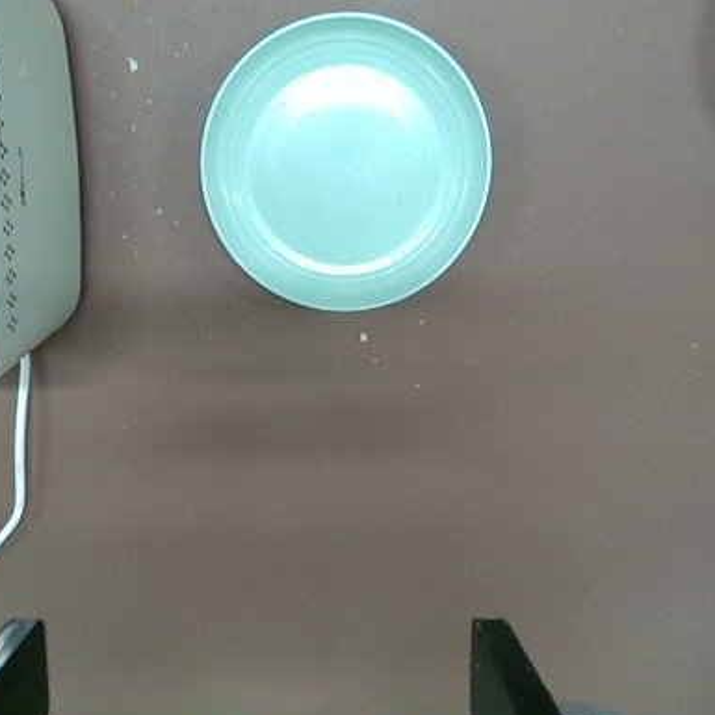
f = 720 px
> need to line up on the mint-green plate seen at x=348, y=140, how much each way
Right: 1.5 inches / up: 7.4 inches.
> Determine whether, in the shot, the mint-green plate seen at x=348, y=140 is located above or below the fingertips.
Above.
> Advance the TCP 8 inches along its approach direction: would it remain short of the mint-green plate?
Yes.
